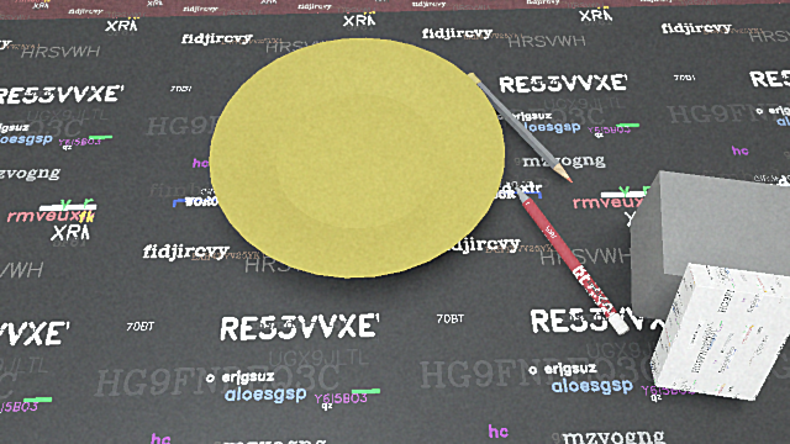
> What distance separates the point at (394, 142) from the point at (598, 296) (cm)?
20.1
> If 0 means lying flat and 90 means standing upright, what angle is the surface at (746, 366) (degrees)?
64
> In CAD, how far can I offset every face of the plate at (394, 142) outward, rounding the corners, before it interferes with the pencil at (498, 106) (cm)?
1.5
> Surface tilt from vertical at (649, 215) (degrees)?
0
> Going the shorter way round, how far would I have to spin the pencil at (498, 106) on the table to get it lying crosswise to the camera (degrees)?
56
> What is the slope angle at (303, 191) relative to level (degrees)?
0
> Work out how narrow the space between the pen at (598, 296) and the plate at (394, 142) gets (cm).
1.8
